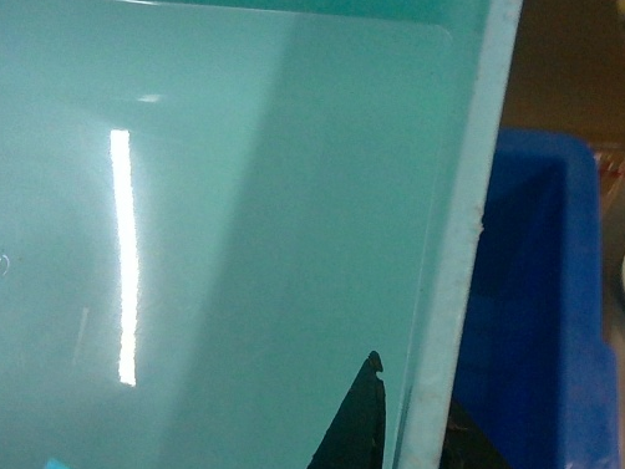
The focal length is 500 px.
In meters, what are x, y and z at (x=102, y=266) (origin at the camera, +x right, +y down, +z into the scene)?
(-0.070, 0.011, 0.172)

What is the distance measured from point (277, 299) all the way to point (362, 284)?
0.028 metres

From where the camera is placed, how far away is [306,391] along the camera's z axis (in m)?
0.149

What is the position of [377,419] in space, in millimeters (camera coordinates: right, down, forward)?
(10, 29, 77)

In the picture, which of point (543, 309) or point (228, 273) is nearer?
point (228, 273)

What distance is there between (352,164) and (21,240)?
0.117m

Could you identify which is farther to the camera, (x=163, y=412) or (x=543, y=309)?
(x=543, y=309)

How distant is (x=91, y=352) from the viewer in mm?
165

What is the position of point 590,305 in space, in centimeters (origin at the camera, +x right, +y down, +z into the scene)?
(12.3, 3.1, 21.0)

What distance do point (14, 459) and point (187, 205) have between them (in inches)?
3.81

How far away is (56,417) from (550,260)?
0.218 m

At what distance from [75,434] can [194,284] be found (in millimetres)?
60

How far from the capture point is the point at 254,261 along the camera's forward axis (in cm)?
16.3

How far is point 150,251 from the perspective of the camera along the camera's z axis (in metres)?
0.170

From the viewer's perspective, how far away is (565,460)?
0.581ft

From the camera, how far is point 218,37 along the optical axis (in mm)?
184

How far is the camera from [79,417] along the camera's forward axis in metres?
0.160

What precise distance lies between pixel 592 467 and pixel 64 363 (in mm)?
191

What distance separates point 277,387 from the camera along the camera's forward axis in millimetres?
151

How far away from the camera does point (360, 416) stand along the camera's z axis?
78 mm
